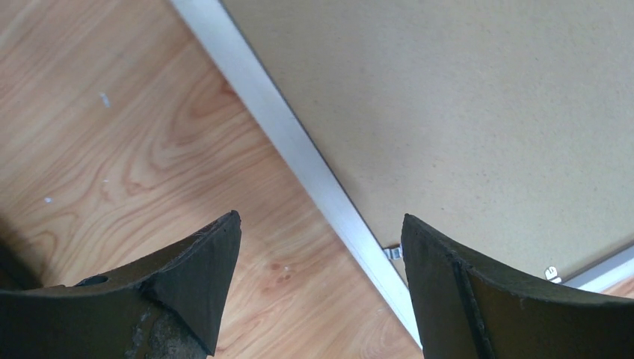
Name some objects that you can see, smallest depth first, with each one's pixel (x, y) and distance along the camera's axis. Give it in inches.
silver metal frame: [208, 20]; 5.8 in
beige board: [507, 127]; 7.4 in
small metal clip: [395, 252]; 7.9 in

